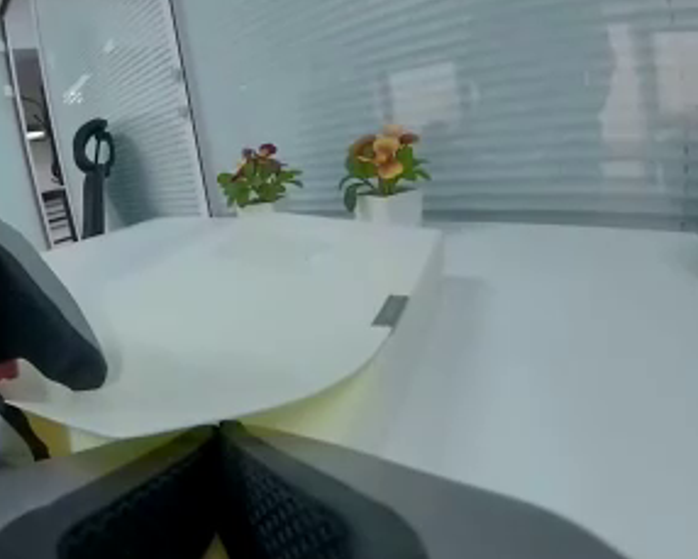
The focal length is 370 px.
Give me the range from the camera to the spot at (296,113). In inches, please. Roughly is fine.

26

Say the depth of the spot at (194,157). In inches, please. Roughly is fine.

32

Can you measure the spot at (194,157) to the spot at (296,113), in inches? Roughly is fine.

13

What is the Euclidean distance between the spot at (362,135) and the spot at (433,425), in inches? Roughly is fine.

20

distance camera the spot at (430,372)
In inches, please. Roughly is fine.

10

